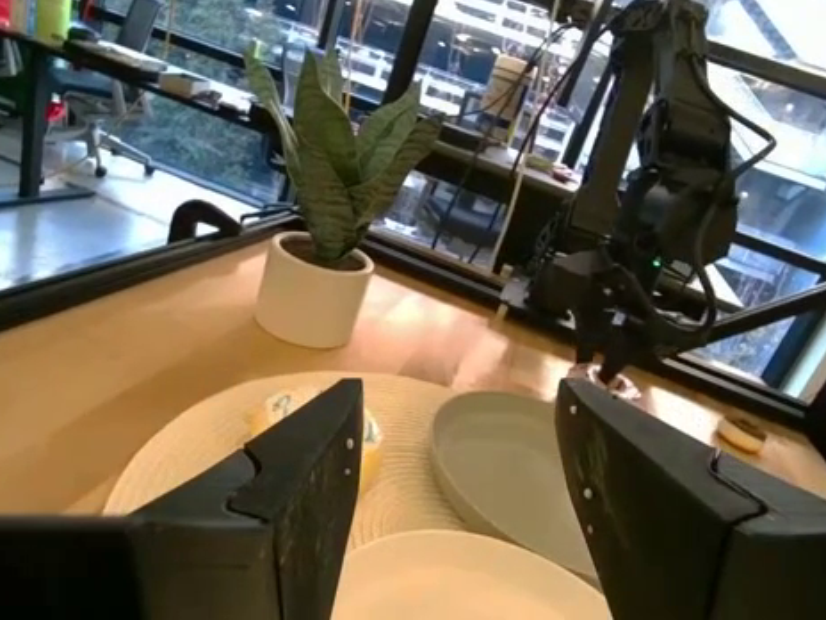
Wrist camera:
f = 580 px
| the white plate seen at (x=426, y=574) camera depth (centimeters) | 28 |
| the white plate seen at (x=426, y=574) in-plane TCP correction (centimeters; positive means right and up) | +0, -16 |
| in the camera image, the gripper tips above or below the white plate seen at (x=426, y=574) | above |
